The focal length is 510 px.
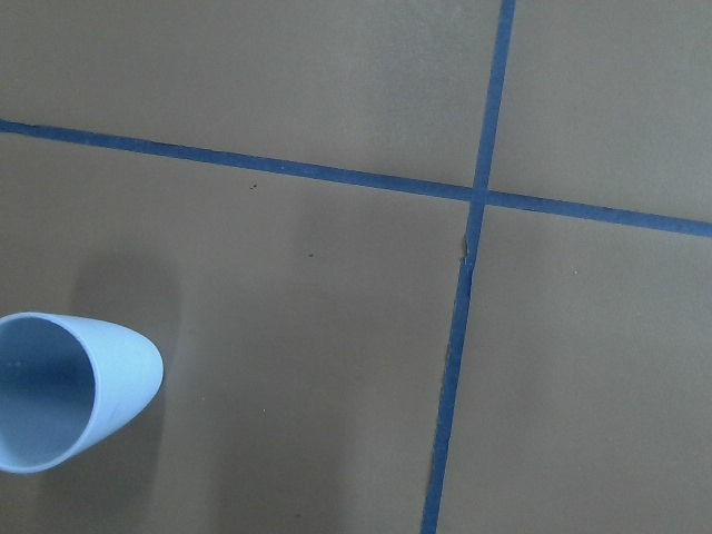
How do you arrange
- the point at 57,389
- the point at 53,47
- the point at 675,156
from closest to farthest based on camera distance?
1. the point at 57,389
2. the point at 675,156
3. the point at 53,47

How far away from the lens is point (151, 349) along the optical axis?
34.5 cm

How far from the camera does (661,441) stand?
337 mm

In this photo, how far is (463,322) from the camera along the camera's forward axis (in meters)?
0.350

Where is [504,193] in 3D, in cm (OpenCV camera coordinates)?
(10.2, -5.0, 35.7)

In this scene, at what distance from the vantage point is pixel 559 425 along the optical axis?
341 mm

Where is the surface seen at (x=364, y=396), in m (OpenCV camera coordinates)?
(0.005, 0.089, 0.348)

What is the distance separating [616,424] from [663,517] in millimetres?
66

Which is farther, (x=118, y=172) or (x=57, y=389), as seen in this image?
(x=118, y=172)

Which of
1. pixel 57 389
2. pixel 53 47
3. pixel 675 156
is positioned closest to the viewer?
pixel 57 389

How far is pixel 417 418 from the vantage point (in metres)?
0.345

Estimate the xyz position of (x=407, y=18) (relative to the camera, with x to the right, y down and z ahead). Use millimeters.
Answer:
(37, -179, 373)

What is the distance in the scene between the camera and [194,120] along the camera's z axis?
37.3 centimetres

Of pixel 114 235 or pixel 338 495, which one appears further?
pixel 114 235

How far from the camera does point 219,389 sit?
353mm

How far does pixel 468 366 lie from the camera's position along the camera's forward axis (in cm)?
34.7

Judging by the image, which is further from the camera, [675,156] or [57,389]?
[675,156]

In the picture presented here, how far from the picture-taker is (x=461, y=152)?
14.22 inches

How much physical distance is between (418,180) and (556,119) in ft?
0.346

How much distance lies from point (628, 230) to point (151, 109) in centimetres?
34.8

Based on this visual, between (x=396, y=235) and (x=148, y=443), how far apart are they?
222 millimetres

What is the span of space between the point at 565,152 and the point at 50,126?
0.372m

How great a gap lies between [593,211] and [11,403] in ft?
1.249
